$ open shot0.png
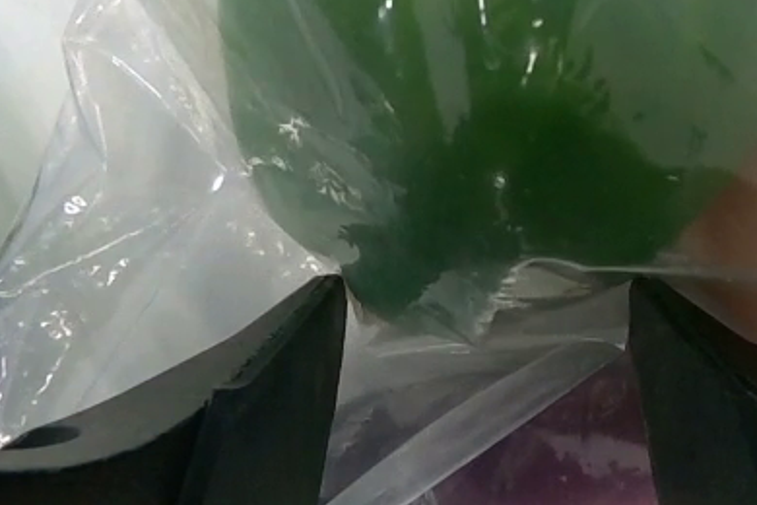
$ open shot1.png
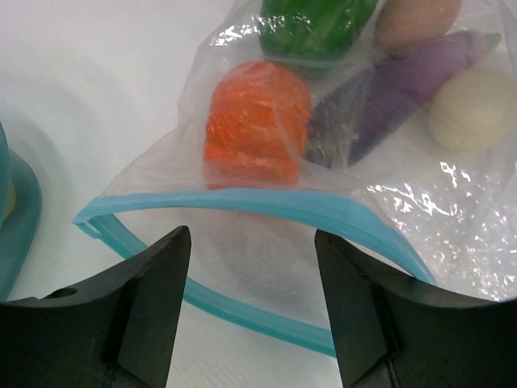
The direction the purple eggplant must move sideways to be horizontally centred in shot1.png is left.
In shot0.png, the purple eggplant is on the right.
